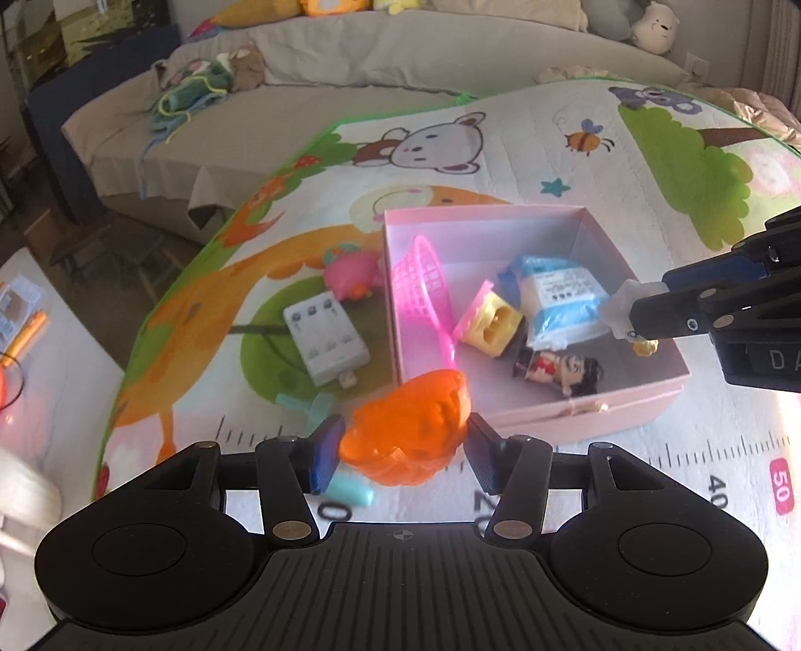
Operator: Suppose the white battery charger stays put and the dark-haired doll is blown toward it. Would the dark-haired doll drift to the right in the photo?
Robot: no
Operator: Would turning the camera left reduce the error in centring the dark-haired doll?
Robot: no
Operator: Using a depth slice that isolates whichever of the orange translucent shell-shaped toy seen at (410,426) and the white battery charger is nearer, would the slice contain the white battery charger?
Robot: no
Operator: Would a gripper starting at the left edge of the image have less or more risk of hitting the pink box seen at (575,416) than one at the right edge?
Robot: less
